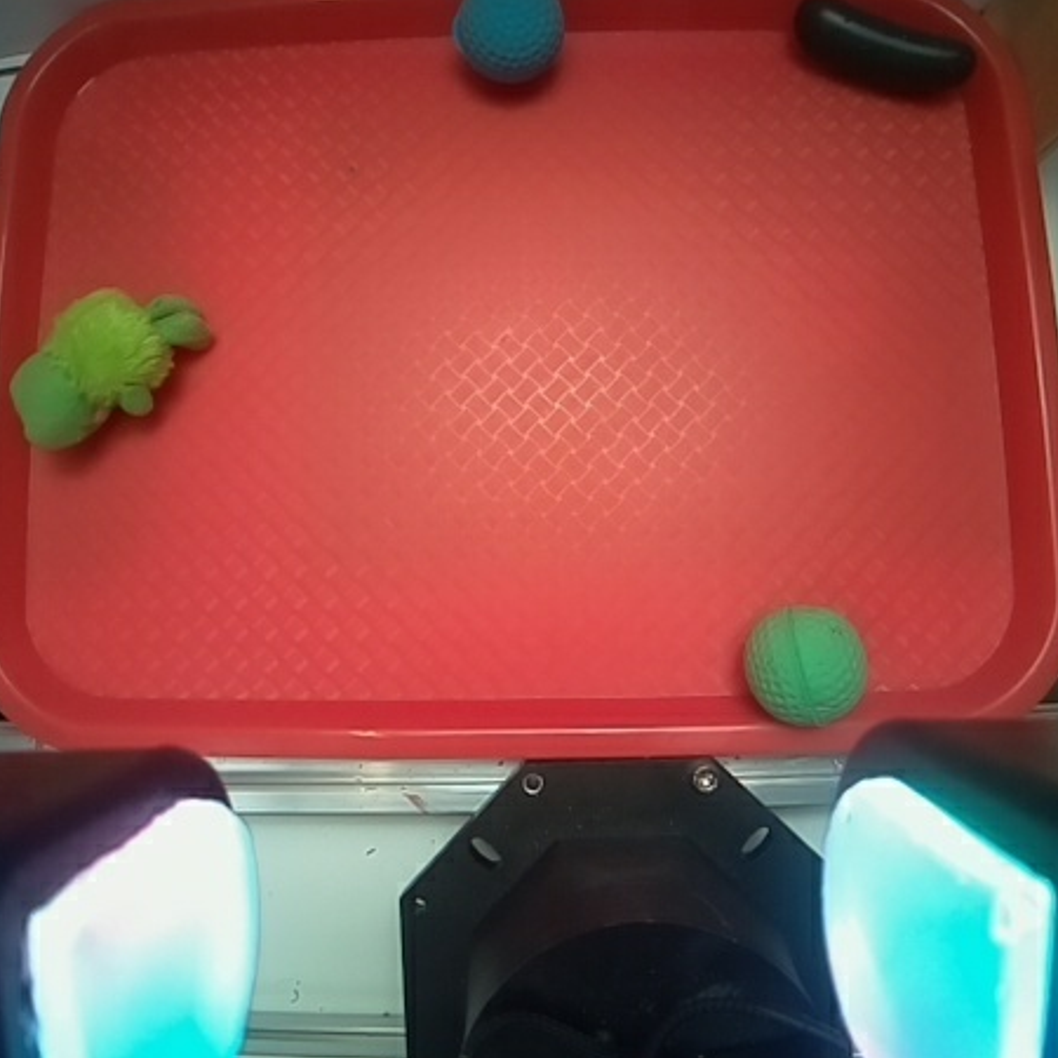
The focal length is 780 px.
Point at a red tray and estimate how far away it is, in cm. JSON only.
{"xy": [504, 389], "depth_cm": 30.4}
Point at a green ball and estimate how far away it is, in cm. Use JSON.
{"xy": [807, 664], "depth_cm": 26.0}
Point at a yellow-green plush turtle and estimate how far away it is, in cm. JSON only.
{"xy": [97, 365], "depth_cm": 28.4}
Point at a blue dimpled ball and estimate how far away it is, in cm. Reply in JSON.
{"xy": [509, 27], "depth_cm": 29.4}
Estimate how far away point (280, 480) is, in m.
0.301
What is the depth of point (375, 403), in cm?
30.4
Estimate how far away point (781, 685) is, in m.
0.262
